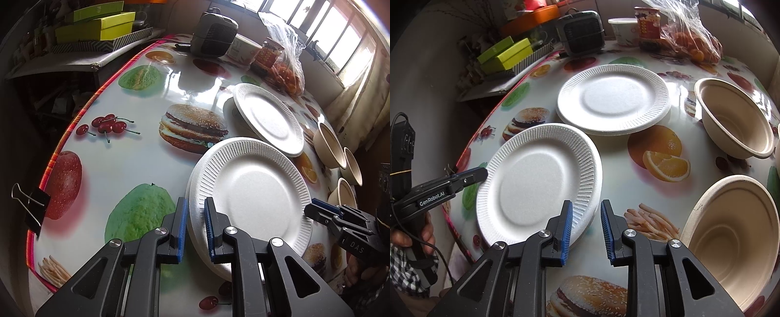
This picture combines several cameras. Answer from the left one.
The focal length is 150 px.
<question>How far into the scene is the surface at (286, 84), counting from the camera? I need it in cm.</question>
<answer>Looks like 38.4 centimetres.</answer>
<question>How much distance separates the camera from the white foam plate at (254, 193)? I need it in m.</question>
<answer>Somewhere near 0.158 metres.</answer>
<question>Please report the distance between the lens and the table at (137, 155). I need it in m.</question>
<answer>0.153 metres.</answer>
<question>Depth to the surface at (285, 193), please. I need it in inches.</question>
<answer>Maybe 6.8 inches.</answer>
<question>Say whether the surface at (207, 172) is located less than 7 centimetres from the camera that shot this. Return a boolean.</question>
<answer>false</answer>
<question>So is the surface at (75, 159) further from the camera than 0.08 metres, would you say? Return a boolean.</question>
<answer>true</answer>
